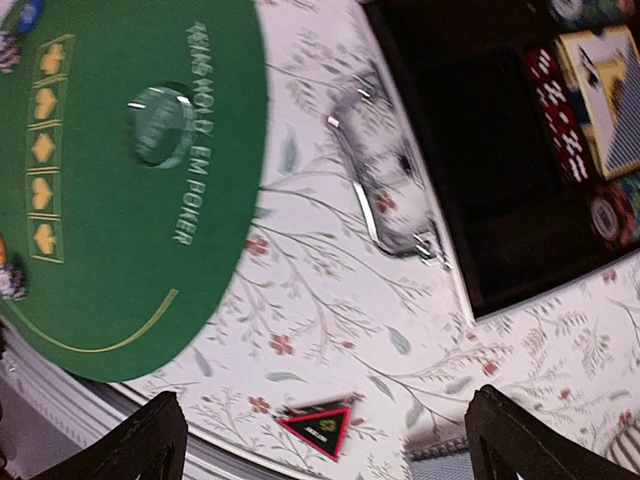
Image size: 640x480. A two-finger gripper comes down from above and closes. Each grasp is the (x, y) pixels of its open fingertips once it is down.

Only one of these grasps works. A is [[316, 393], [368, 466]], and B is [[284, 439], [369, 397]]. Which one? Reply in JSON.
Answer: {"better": "B", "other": "slips"}

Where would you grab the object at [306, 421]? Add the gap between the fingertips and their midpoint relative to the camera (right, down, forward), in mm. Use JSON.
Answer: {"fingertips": [[292, 437], [361, 401]], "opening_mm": 70, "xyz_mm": [3, 143, 239]}

